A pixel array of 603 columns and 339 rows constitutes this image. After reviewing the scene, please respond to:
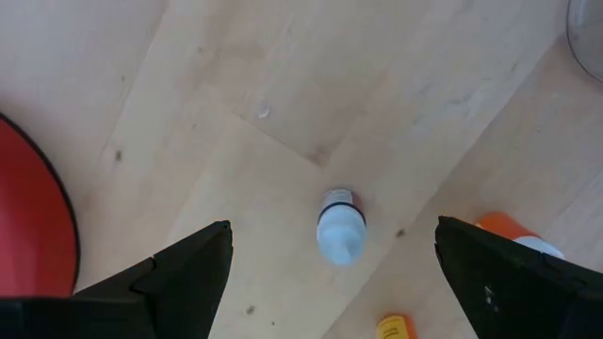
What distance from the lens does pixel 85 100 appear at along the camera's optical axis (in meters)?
0.141

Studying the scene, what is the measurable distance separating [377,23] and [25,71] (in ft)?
0.527

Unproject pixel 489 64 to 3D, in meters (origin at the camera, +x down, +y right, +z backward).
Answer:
(-0.042, 0.071, -0.116)

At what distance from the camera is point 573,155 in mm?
120

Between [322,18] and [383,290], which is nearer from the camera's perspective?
[322,18]

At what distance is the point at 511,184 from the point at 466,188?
0.017 metres

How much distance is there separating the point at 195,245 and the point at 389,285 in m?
0.098

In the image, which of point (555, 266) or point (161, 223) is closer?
point (555, 266)

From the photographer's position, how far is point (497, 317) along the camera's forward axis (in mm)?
77

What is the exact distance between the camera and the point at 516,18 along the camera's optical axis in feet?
0.367

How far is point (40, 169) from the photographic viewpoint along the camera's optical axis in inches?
5.61

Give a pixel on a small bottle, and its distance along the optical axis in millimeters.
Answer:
[339, 224], 102 millimeters

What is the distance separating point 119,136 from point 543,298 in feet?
0.539

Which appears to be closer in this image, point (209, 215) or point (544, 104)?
point (544, 104)

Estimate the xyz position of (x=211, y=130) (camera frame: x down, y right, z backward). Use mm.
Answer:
(-19, -41, -136)

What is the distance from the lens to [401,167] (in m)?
0.129

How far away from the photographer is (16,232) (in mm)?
133

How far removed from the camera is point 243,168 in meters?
0.138
